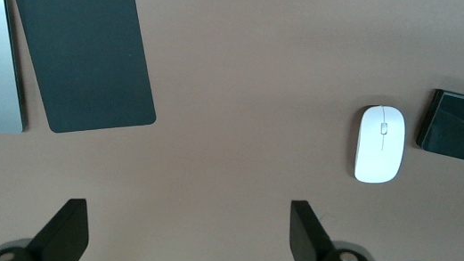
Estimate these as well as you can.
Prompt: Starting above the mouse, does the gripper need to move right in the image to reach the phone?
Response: yes

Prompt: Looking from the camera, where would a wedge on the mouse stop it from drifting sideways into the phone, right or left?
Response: right

